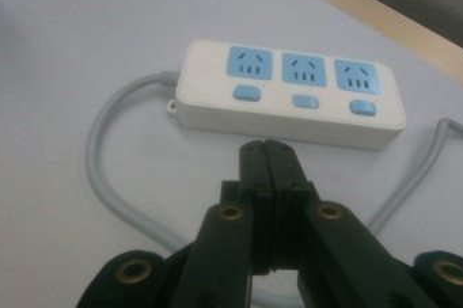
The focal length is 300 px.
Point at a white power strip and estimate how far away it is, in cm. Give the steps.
Position in the image: (264, 92)
Opposite edges: (178, 81), (402, 108)
Apparent size = sqrt((402 - 178)**2 + (108 - 81)**2) = 226 px
Actual size ~ 16.5 cm
Distance = focal length * actual size / apparent size = 300 * 16.5 / 226 = 21.9 cm
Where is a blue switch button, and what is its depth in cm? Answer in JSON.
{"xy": [246, 92], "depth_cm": 20.8}
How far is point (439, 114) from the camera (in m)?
0.259
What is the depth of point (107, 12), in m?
0.293
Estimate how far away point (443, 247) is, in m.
0.194
